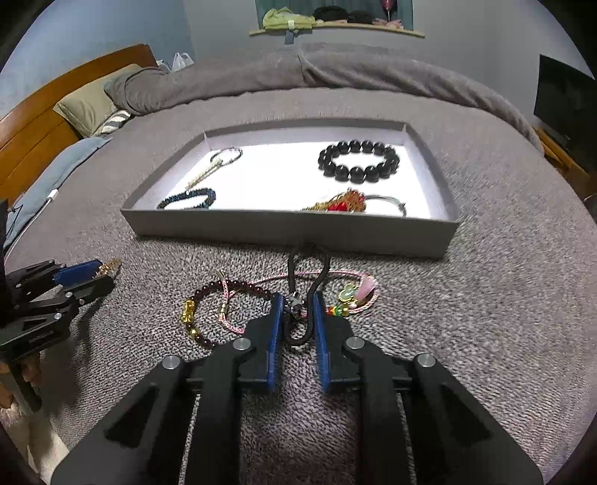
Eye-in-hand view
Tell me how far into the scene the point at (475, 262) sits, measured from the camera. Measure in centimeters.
I'd say 13.1 centimeters.
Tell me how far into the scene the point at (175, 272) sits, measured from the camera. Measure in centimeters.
I'd say 16.1 centimeters.
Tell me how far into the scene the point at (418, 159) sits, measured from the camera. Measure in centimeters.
I'd say 20.7 centimeters.
